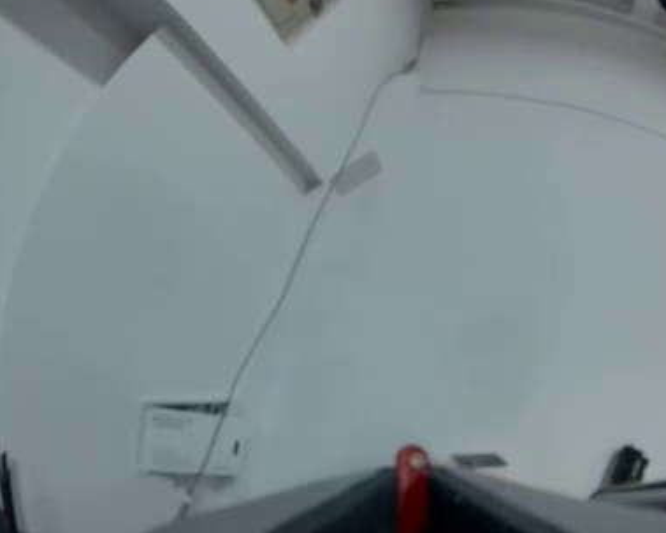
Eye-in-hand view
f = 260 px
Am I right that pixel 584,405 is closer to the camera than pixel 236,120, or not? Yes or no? Yes.
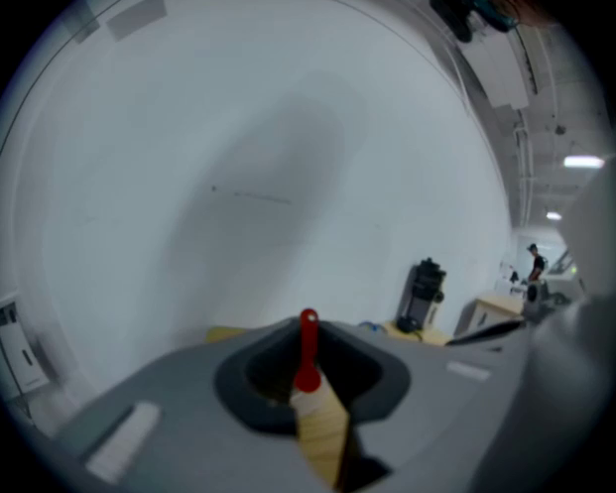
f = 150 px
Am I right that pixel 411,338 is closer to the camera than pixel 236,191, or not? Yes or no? No.
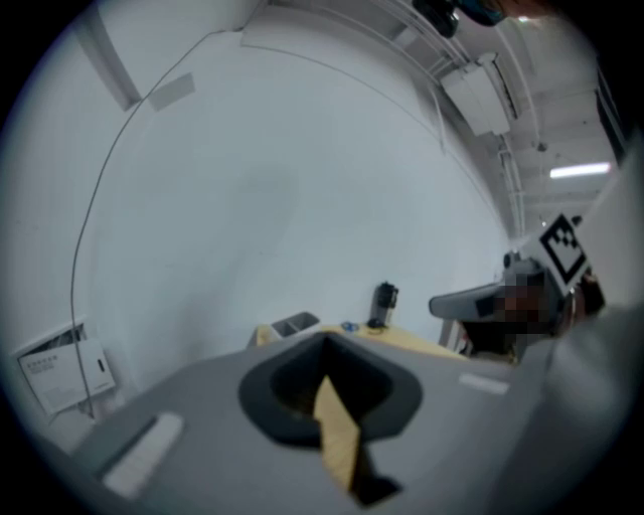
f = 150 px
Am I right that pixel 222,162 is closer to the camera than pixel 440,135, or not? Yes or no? Yes.
